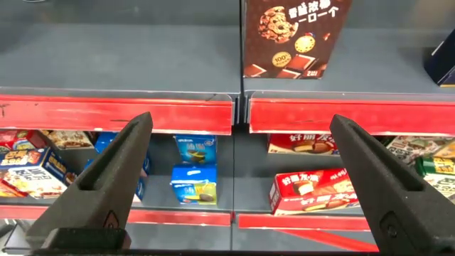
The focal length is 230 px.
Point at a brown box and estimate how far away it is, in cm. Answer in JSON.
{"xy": [293, 27], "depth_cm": 22.0}
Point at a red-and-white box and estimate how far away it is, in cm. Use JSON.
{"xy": [313, 190], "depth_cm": 52.3}
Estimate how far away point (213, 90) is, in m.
0.26
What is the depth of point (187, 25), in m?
0.35
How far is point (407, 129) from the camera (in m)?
0.27
